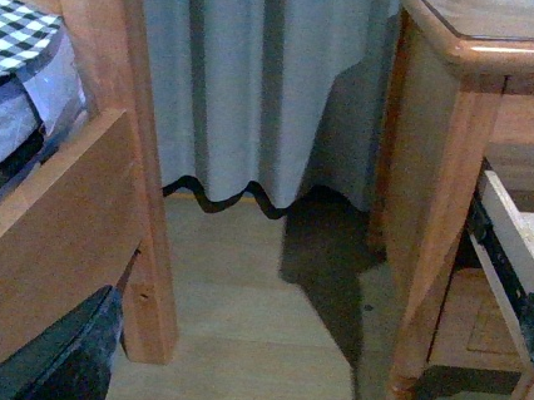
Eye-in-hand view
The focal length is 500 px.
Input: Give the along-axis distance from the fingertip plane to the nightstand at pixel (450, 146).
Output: 32.3 centimetres
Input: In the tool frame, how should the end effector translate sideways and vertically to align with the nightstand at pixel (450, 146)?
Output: 14.5 centimetres to the right; 10.5 centimetres down
